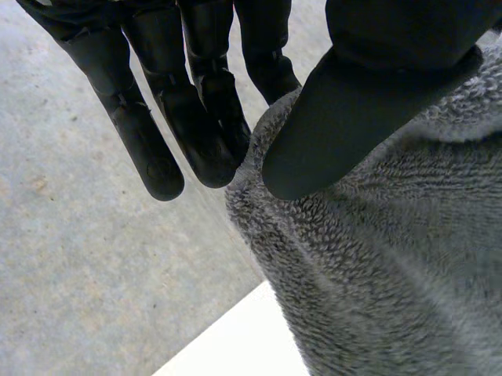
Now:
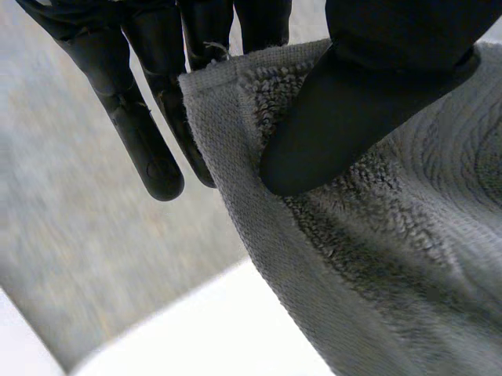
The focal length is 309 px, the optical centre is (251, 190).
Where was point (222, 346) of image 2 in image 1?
out of view
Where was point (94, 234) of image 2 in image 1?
[23, 341]
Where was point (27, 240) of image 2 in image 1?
out of view
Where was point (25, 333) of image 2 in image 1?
out of view
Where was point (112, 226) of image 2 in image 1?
[44, 329]
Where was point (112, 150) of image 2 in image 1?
[42, 250]
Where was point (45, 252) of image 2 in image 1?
out of view
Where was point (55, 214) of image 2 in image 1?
out of view
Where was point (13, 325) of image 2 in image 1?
out of view
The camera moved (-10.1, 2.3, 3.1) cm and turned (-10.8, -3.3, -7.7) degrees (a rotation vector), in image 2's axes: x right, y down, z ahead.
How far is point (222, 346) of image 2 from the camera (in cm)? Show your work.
Same point in image 1: out of view, so can't triangulate
Depth ≈ 41.3 cm
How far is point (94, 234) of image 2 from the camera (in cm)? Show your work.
Same point in image 1: (23, 341)
Lens distortion: small
Without the rotation = (23, 341) rotated by (10.8, 3.3, 7.7) degrees = (49, 243)
Disparity in x = 49 - 94 = -45 px
Pixels from centre = 49 - 251 = -202 px
Depth = (focal length × move right - pixels from centre × move ahead) / disparity = (309 × (-10.1) - (-202) × 3.1) / (-45) = (-3120.9 - (-626.2)) / (-45) = -2494.7 / (-45) = 55.4 cm
